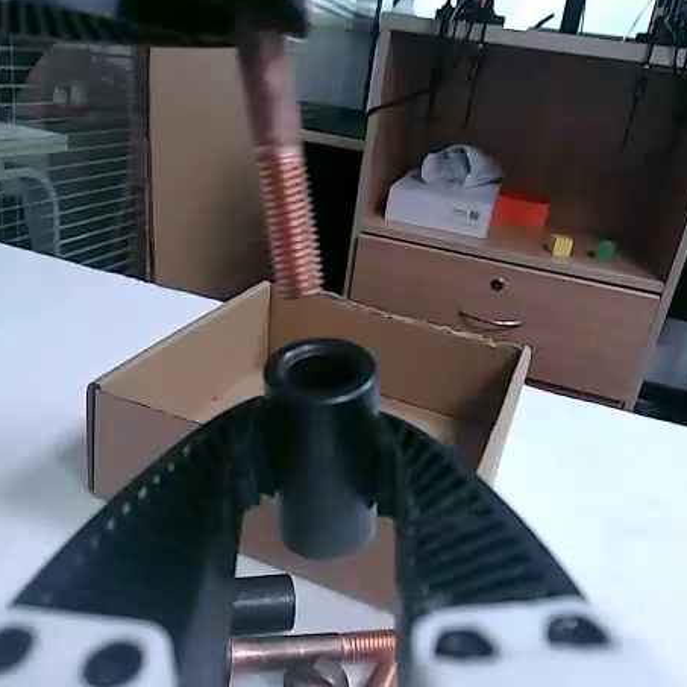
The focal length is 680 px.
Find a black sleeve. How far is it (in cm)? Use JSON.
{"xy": [325, 422], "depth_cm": 11.8}
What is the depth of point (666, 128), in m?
1.214
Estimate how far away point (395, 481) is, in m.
0.114
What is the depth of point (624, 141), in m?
1.224
